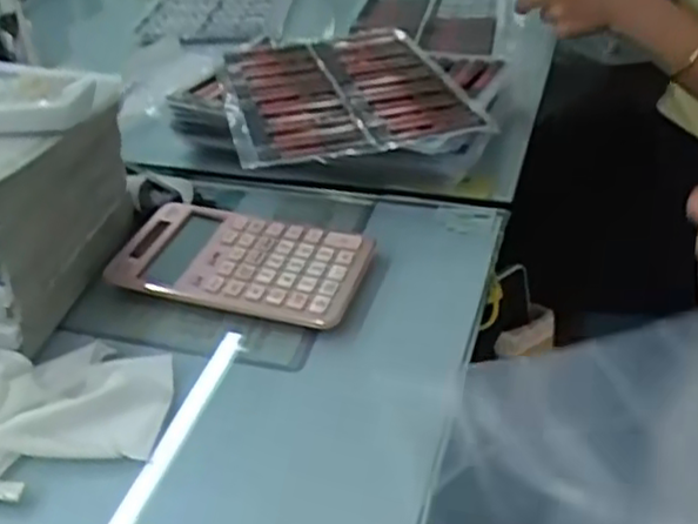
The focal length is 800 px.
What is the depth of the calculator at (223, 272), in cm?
58.6
